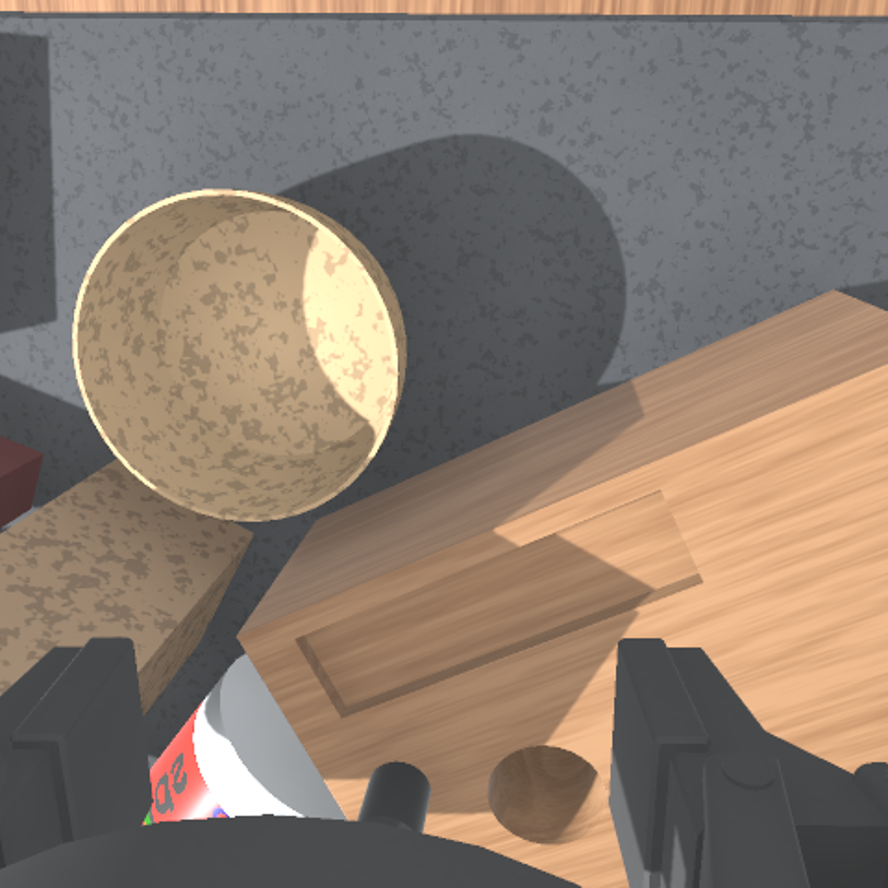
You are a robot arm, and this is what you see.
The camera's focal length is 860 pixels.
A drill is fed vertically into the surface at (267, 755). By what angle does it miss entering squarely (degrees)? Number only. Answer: 90
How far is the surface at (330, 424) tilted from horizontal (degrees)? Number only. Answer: 0
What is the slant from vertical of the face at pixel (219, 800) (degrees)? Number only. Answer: 65
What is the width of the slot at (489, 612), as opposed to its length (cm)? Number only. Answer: 2.4
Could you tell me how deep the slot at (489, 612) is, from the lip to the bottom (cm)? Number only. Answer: 0.5
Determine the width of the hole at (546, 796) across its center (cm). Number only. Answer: 2.8
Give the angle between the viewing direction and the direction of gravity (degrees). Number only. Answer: 19
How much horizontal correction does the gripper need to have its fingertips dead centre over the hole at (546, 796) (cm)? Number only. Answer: 8.0
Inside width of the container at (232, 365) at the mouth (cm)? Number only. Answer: 8.4
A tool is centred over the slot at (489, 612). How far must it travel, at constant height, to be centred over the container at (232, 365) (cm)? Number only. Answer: 8.4
